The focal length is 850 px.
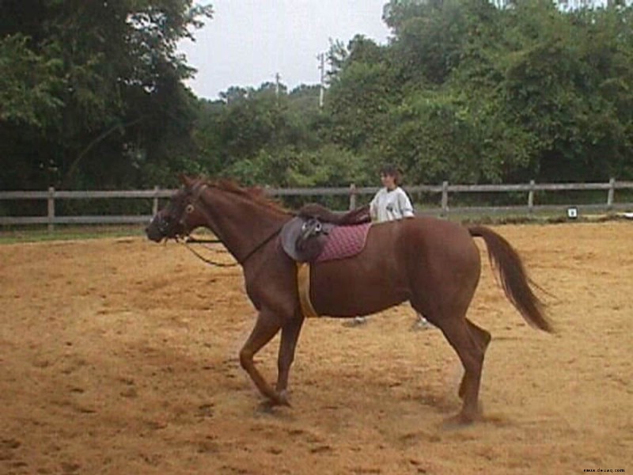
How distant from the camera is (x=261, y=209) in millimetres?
6941

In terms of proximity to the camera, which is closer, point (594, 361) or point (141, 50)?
point (594, 361)

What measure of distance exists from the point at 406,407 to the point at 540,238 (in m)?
11.5

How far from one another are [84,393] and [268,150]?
65.4ft

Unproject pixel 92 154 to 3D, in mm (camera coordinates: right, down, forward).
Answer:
(-6492, -2402, 24594)

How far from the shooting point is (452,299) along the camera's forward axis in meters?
6.15

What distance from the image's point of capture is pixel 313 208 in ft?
22.2

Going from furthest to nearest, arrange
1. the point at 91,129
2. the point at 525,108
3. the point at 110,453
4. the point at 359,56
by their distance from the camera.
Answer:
1. the point at 359,56
2. the point at 525,108
3. the point at 91,129
4. the point at 110,453

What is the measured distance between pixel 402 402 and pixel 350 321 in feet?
10.6

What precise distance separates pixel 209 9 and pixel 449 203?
9.22m

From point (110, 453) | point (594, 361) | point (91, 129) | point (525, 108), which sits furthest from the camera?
point (525, 108)

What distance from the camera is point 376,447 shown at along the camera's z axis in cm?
541

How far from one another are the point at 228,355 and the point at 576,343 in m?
3.45

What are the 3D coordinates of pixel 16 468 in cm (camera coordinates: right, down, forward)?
(-176, 135, 496)

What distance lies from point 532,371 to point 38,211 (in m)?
17.6

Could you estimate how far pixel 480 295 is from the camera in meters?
11.2

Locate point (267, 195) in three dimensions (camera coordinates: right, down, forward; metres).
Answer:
(-0.42, -0.36, 7.26)

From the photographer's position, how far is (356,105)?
99.1ft

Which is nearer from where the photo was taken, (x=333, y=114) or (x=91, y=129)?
(x=91, y=129)

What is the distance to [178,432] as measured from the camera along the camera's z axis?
5773 mm

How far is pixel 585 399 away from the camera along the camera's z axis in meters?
6.48

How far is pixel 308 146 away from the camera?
92.6ft

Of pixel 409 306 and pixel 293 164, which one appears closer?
pixel 409 306
